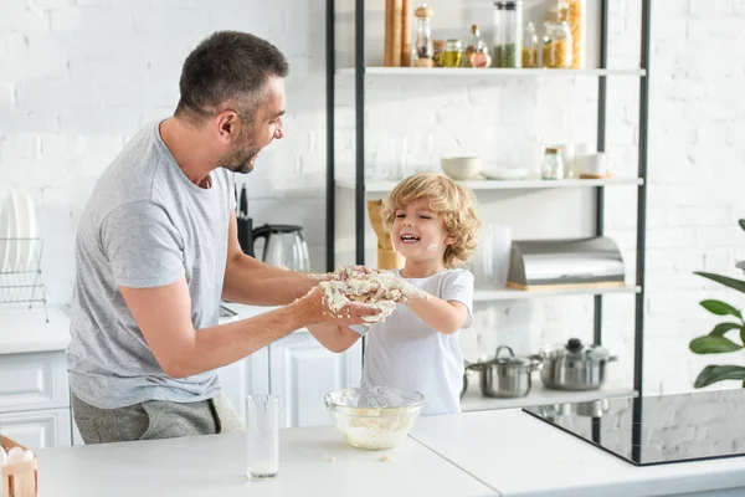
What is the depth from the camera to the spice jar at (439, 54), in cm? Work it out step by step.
Edge pixels: (438, 39), (438, 67)
Actual size across the view: about 10.0 cm
Apparent size = 67 - 39 = 28 px
Focal length: about 1080 px
Distance = focal length * actual size / apparent size = 1080 * 10.0 / 28 = 385.7 cm
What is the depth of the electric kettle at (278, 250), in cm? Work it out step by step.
Edge pixels: (254, 248), (308, 248)
Actual size across the view: about 18.9 cm
Apparent size = 308 - 254 = 54 px
Distance = focal length * actual size / apparent size = 1080 * 18.9 / 54 = 378.0 cm
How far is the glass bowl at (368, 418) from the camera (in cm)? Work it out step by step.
Edge pixels: (324, 402), (423, 402)
Actual size across the view: about 19.2 cm
Apparent size = 423 - 324 = 99 px
Distance = focal length * actual size / apparent size = 1080 * 19.2 / 99 = 209.5 cm
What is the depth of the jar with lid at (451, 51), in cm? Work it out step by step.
Edge pixels: (451, 39), (451, 67)
Actual size across the view: about 10.0 cm
Apparent size = 67 - 39 = 28 px
Distance = focal length * actual size / apparent size = 1080 * 10.0 / 28 = 385.7 cm
